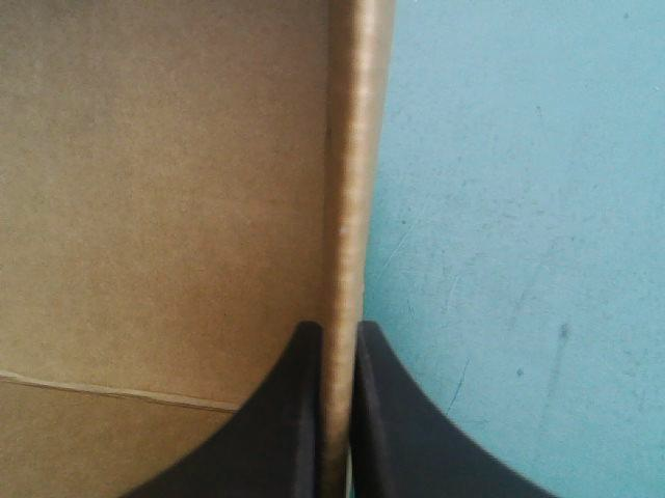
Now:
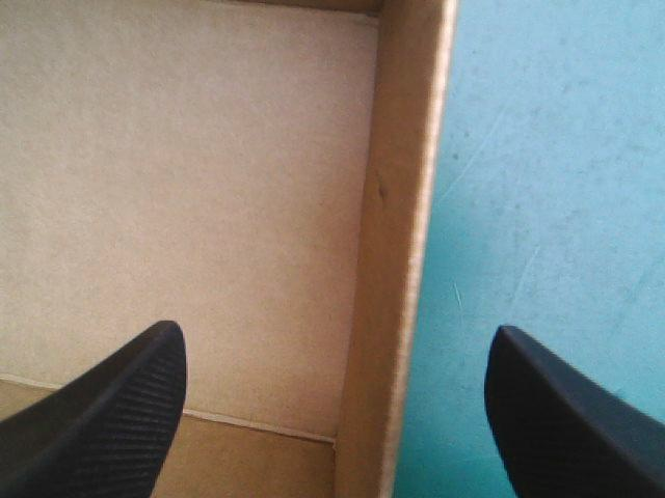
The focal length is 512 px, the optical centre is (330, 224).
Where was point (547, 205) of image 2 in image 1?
[460, 250]
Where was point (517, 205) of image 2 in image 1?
[443, 251]
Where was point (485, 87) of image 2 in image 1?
[419, 181]
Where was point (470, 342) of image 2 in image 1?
[420, 342]
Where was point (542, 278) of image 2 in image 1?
[462, 296]
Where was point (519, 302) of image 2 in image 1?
[449, 313]
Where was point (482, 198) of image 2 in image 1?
[422, 246]
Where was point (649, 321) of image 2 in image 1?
[531, 322]
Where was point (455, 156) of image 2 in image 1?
[404, 221]
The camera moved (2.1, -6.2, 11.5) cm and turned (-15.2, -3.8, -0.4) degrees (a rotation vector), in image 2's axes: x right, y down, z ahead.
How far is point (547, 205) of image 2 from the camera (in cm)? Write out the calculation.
Match in image 1: (460, 250)
Lens distortion: small
Corrected for the turn = (460, 250) rotated by (15.2, 3.8, 0.4) degrees = (501, 113)
Shift in y = 113 - 205 = -92 px
Pixels from centre = 113 - 224 = -111 px
Depth = (focal length * move down - pixels from centre * move ahead) / shift = (512 * (-6.2) - (-111) * 11.5) / (-92) = (-3174.4 - (-1276.5)) / (-92) = -1897.9 / (-92) = 20.6 cm
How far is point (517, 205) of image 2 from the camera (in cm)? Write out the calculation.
Match in image 1: (443, 251)
Lens distortion: small
Corrected for the turn = (443, 251) rotated by (15.2, 3.8, 0.4) degrees = (483, 114)
Shift in y = 114 - 205 = -91 px
Pixels from centre = 114 - 224 = -110 px
Depth = (focal length * move down - pixels from centre * move ahead) / shift = (512 * (-6.2) - (-110) * 11.5) / (-91) = (-3174.4 - (-1265)) / (-91) = -1909.4 / (-91) = 21.0 cm
